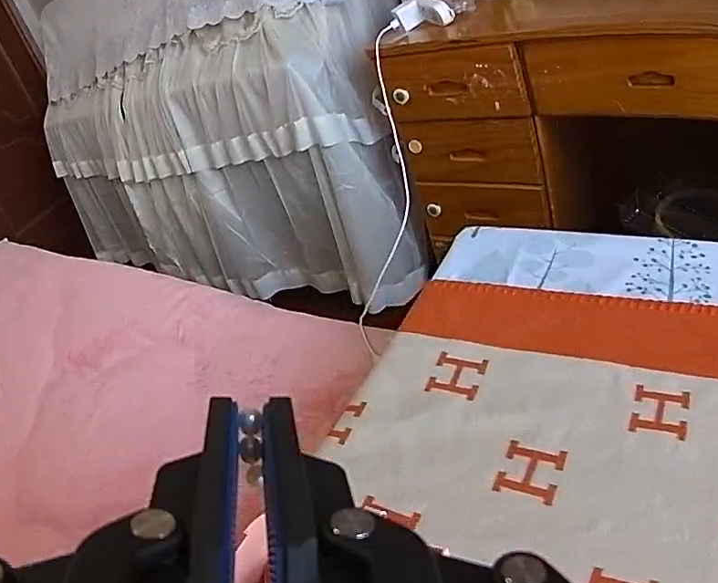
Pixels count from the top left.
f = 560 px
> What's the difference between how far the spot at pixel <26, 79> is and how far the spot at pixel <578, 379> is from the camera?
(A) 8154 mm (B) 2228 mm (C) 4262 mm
B
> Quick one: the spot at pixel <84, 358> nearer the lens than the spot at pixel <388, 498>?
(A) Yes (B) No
B
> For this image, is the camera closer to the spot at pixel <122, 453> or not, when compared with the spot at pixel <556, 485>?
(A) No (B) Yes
A
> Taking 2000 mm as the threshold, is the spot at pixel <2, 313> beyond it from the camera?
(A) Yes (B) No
B
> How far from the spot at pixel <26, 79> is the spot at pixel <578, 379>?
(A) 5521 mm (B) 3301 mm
B
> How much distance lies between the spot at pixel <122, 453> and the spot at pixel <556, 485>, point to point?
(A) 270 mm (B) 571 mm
B
